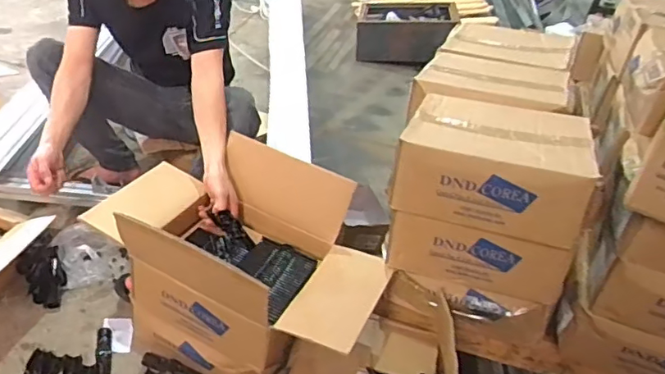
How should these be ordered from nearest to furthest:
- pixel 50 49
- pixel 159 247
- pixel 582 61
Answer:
pixel 159 247
pixel 50 49
pixel 582 61

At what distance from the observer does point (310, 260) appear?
111.3 centimetres

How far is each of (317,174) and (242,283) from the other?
0.350m

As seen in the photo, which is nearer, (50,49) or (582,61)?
(50,49)

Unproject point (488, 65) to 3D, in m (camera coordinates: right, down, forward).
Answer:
(0.375, -0.295, 1.398)

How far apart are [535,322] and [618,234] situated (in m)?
0.226

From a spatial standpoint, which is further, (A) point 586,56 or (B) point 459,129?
(A) point 586,56

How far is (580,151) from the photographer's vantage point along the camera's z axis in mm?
942

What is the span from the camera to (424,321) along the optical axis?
1129 millimetres

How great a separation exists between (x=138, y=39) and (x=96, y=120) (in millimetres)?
249

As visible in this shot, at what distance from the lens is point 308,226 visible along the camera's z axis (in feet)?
3.759

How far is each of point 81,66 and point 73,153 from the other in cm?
45.2

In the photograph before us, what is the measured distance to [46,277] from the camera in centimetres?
118.1

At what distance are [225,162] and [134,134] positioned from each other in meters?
0.595

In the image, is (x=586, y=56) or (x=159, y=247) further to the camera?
(x=586, y=56)

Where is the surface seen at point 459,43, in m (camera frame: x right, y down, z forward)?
(0.336, -0.383, 1.538)

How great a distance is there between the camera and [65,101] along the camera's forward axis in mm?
1275

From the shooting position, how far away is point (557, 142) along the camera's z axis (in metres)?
0.974

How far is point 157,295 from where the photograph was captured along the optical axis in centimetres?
101.6

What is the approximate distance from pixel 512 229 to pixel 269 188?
49.4cm

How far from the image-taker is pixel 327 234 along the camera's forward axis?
1.125 metres

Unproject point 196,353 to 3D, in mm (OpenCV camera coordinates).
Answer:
(-270, 330, 1040)

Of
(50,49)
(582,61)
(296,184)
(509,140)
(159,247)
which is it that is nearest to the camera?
(159,247)
